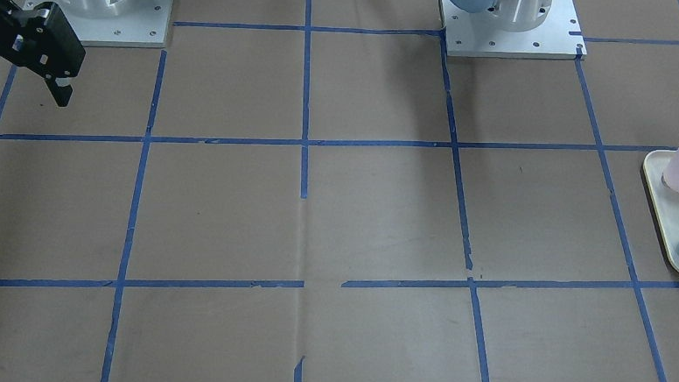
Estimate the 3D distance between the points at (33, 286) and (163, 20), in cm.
50.2
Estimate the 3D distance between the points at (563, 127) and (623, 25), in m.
0.286
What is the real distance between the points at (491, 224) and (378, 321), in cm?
22.8
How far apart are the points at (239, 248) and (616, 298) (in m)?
0.541
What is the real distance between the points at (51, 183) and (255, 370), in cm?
42.2
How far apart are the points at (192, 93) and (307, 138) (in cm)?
21.2
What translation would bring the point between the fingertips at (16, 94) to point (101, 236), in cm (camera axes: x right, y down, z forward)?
-5.0, 15.2, 31.2
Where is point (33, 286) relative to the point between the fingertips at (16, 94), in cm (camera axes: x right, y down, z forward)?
-12.7, 21.8, 27.4
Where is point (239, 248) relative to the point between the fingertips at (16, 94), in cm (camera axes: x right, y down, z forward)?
14.8, 17.0, 31.1
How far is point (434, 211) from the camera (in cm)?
91.8
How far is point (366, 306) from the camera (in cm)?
83.7
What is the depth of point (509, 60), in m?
1.082
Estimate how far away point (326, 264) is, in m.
0.866
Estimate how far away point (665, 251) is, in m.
0.901
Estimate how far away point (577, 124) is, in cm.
102.0
